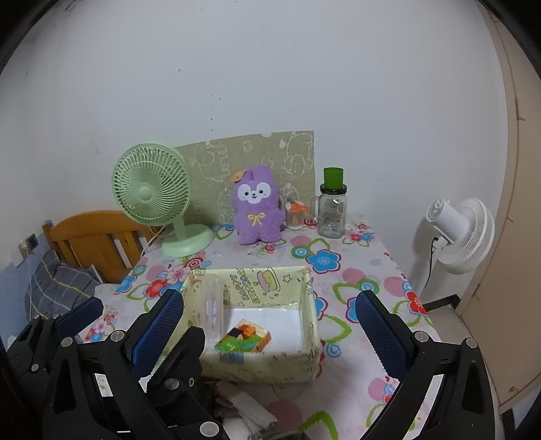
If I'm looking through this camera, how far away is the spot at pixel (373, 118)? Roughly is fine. 521 mm
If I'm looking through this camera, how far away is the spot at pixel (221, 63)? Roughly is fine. 452 mm
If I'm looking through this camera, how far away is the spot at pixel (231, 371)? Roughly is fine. 212 mm
